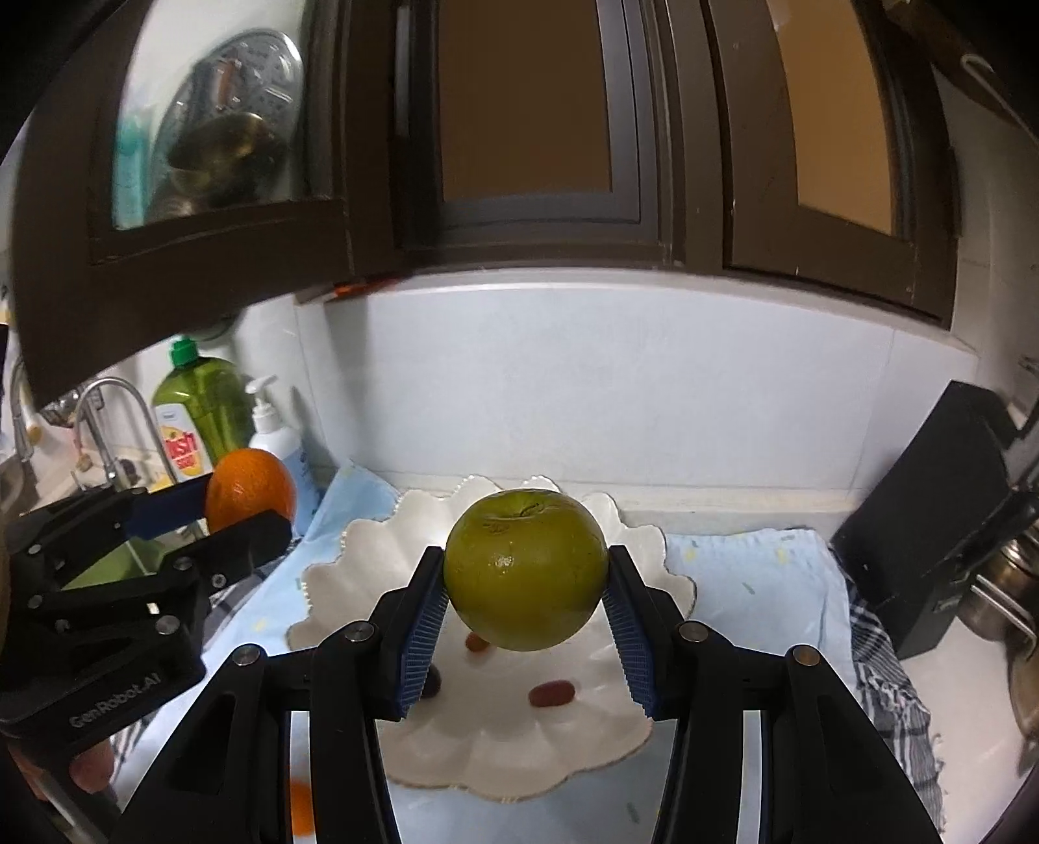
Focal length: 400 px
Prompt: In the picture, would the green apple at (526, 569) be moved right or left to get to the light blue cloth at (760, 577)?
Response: right

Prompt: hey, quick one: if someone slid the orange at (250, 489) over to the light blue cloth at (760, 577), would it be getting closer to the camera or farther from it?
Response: farther

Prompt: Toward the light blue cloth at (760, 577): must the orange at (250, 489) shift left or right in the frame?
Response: right

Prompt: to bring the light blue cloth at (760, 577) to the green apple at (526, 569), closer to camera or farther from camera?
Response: closer

